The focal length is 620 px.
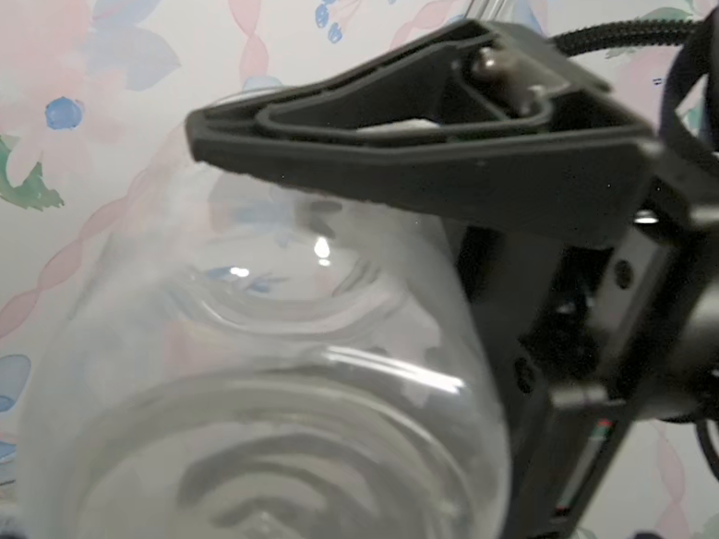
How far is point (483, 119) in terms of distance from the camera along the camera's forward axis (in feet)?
0.429

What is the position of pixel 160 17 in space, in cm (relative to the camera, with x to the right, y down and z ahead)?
(-16.6, -19.6, 49.0)

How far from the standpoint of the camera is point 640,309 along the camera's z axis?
122 millimetres

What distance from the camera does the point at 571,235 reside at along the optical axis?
0.116 metres

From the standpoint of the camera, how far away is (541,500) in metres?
0.139

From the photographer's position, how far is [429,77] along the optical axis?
139 mm

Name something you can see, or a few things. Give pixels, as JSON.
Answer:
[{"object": "held jar", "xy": [270, 456]}]

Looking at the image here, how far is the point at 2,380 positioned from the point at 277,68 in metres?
0.378

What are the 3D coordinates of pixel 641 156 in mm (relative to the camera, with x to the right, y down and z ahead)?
(49, -19, 109)

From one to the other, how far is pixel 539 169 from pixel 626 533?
2.310 ft

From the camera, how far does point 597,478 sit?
141 millimetres

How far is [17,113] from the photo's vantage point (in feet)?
1.478

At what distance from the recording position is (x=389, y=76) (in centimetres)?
13.6
